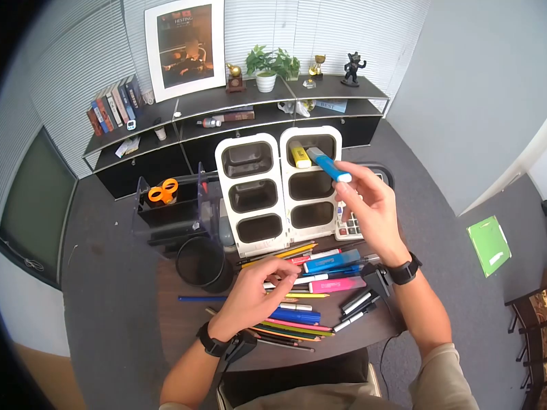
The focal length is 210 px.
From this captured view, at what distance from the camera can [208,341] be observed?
263 millimetres

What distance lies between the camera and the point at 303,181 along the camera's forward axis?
15.54 inches

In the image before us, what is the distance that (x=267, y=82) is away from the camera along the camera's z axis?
44.72 inches

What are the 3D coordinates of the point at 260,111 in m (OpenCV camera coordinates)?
(-0.099, -0.598, 1.264)

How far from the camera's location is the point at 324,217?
0.42m

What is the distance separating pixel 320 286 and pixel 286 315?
85 millimetres

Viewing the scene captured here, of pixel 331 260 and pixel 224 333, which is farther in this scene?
pixel 331 260

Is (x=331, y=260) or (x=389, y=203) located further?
(x=331, y=260)

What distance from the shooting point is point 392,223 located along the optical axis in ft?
0.89

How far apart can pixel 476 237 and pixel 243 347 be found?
1.93 metres

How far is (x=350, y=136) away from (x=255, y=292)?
56.28 inches

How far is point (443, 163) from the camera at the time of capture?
1337 mm

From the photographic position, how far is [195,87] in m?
1.13

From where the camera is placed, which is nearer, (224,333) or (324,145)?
(224,333)

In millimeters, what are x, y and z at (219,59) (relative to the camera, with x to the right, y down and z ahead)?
(-377, -907, 1078)

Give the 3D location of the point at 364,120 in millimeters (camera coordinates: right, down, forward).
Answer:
(665, -640, 1384)

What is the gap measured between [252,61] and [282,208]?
1038mm

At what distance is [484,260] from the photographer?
102.5 centimetres

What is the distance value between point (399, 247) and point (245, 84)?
130.1 cm

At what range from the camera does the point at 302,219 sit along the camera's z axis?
416 mm

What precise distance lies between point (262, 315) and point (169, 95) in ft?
4.52
